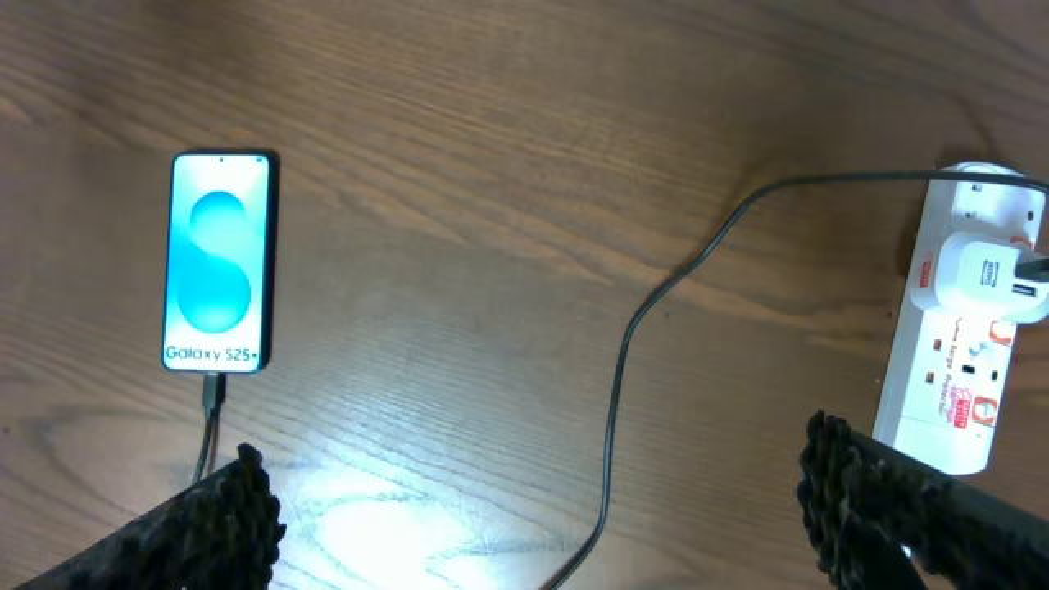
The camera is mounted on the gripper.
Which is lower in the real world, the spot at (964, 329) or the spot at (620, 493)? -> The spot at (620, 493) is lower.
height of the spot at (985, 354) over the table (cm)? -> It's 2.5 centimetres up.
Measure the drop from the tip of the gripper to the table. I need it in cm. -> The tips are 28.1 centimetres up.
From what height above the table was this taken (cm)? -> It's 37.7 centimetres up.
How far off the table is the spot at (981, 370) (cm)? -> Its height is 2.5 centimetres.
